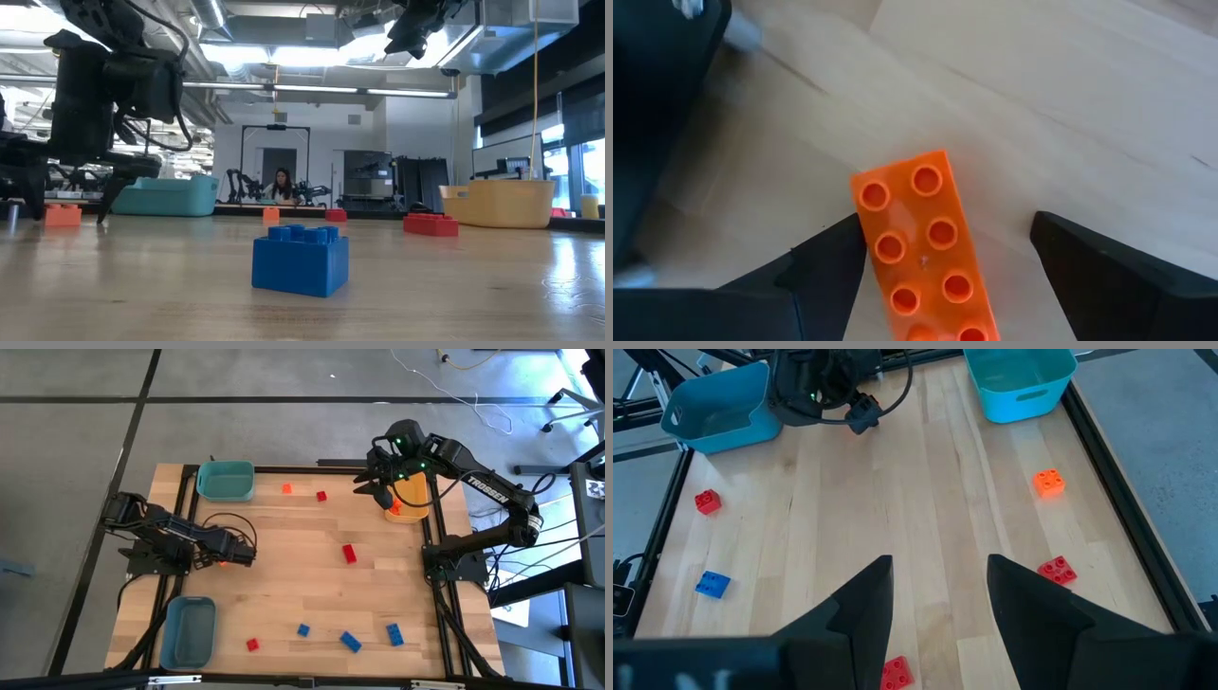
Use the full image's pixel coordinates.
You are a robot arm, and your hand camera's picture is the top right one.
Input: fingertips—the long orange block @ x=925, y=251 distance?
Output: About 2.3 centimeters straight-line.
